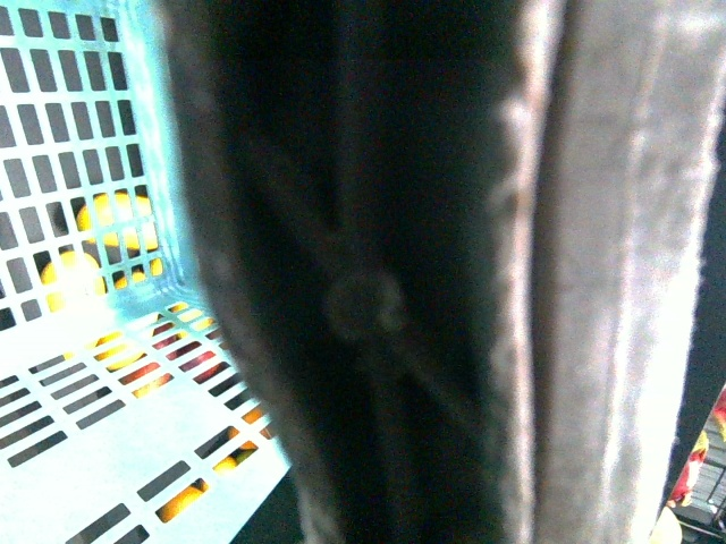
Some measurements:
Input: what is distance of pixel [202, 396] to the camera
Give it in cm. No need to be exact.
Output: 25
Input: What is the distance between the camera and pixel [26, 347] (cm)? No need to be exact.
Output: 27
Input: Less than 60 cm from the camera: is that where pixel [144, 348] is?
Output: Yep
